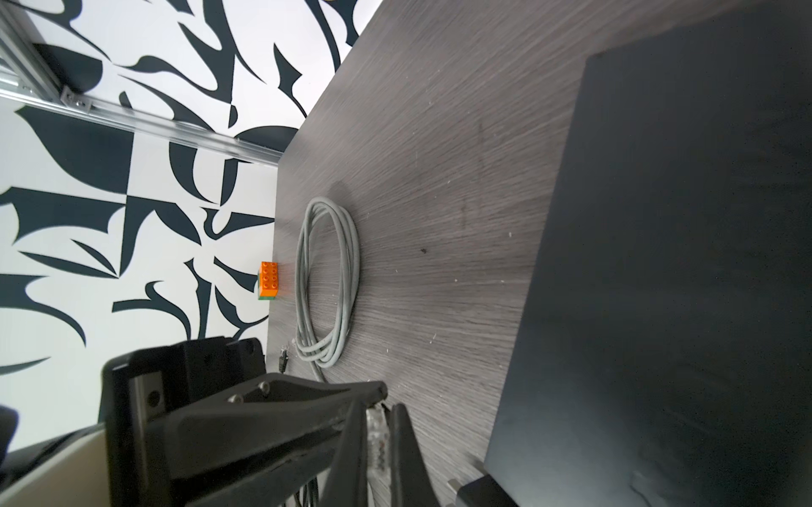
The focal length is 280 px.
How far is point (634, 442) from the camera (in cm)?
8.3
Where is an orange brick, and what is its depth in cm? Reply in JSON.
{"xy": [269, 282], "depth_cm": 60.3}
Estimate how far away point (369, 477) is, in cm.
6.3
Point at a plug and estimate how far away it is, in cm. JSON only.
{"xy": [379, 436], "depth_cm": 7.6}
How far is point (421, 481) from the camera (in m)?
0.062
